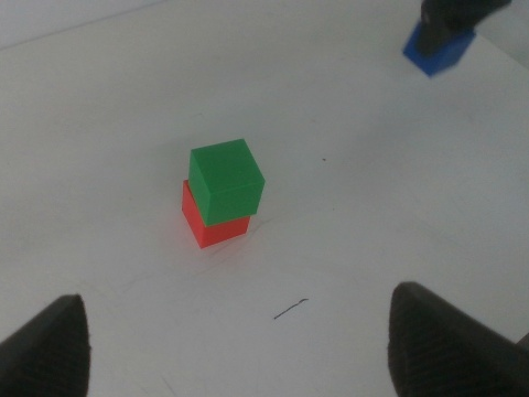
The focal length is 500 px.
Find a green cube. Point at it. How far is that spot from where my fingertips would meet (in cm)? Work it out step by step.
Where the fingertips would meet: at (243, 329), depth: about 11.9 cm
Green cube: at (225, 178), depth: about 42.2 cm
Forward = object depth - fingertip depth = 42.2 - 11.9 = 30.3 cm
Right of the fingertips: about -0.5 cm
Down from the fingertips: about -4.9 cm
Total distance = sqrt(forward^2 + right^2 + down^2) = sqrt(30.3^2 + (-0.5)^2 + (-4.9)^2) = 30.7 cm
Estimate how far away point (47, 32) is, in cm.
64.2
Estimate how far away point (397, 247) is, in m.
0.520
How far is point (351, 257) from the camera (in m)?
0.508
